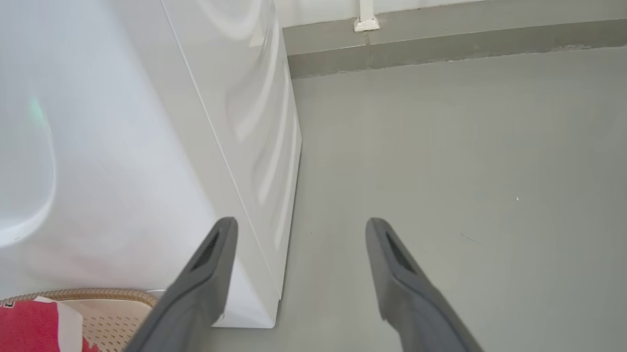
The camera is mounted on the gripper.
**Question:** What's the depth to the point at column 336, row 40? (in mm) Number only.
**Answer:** 910

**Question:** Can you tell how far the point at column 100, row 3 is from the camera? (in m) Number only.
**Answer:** 0.142

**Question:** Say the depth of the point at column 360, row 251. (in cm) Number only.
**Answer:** 49.6

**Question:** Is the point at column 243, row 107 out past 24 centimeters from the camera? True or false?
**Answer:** true

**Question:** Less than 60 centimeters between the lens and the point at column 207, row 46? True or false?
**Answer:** true

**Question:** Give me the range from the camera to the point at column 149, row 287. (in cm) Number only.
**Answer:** 34.6

